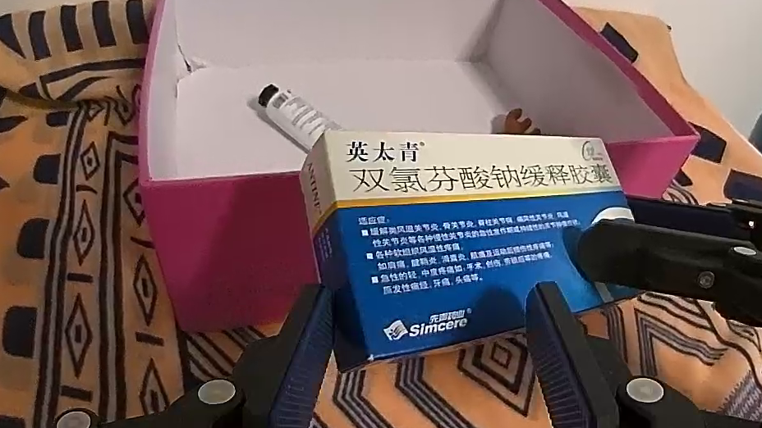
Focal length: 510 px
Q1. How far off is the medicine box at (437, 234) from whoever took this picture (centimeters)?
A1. 12.8 centimeters

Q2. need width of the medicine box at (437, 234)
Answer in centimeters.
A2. 5.7 centimeters

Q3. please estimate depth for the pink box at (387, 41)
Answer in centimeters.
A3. 42.9 centimeters

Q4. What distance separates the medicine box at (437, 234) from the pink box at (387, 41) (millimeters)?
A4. 329 millimeters

